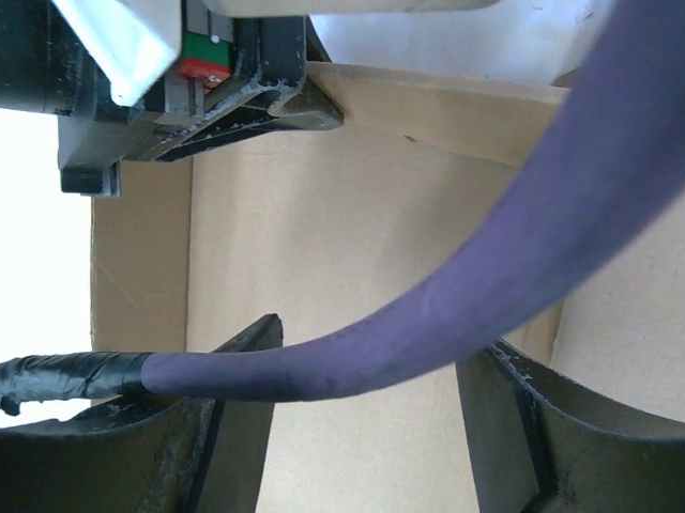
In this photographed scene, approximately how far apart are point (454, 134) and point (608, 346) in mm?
112

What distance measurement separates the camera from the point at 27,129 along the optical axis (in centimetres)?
28.8

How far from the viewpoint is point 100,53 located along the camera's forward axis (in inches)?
2.76

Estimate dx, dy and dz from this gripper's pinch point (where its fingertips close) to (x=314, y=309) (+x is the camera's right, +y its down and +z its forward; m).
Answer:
(-0.022, 0.006, 0.091)

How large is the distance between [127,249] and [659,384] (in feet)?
0.797

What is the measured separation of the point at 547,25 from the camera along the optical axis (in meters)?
0.179

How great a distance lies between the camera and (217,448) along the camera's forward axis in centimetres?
8.6

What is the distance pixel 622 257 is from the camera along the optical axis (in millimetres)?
182

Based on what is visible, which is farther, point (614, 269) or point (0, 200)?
point (0, 200)

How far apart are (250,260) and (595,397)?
194 millimetres

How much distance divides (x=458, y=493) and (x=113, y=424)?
8.13 inches

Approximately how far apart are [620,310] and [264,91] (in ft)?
0.554

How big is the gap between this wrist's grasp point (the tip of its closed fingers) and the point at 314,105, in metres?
0.079

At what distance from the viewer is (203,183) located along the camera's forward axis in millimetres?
250

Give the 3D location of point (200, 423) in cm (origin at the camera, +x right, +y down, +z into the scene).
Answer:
(-2.3, 2.8, 7.8)

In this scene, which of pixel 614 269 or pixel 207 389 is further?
pixel 614 269

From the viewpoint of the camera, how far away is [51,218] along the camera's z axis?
294mm

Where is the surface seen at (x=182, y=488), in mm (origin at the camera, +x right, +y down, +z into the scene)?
(-24, 36, 72)

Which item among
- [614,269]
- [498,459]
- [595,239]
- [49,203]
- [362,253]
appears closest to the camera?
[595,239]

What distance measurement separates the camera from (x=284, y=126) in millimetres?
186

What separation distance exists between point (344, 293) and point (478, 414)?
0.422 feet

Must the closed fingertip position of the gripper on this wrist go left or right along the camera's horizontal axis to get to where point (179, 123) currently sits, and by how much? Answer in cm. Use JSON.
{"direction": "left", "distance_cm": 3.9}

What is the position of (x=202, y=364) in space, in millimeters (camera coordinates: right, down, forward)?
(-25, 20, 85)

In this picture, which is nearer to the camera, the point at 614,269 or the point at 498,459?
the point at 498,459

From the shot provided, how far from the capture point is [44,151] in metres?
0.286

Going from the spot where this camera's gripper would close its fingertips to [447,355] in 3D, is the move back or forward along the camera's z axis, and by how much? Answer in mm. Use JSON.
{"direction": "back", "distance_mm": 71}

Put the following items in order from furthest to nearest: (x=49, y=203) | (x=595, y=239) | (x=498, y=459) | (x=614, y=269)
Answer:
(x=49, y=203)
(x=614, y=269)
(x=498, y=459)
(x=595, y=239)
